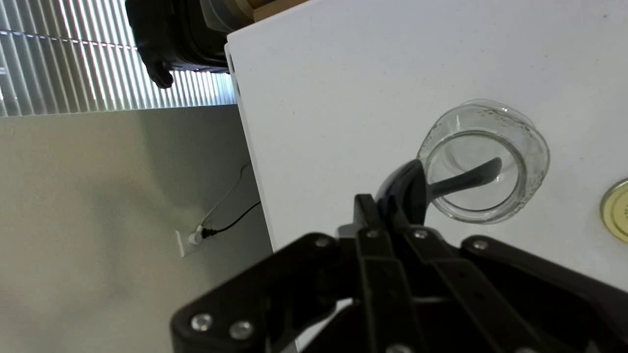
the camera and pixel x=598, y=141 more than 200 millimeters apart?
Yes

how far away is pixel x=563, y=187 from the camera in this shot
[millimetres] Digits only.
348

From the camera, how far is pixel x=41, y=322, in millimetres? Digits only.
637

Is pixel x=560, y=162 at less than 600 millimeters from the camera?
Yes

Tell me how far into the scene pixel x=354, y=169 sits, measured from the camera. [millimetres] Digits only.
447

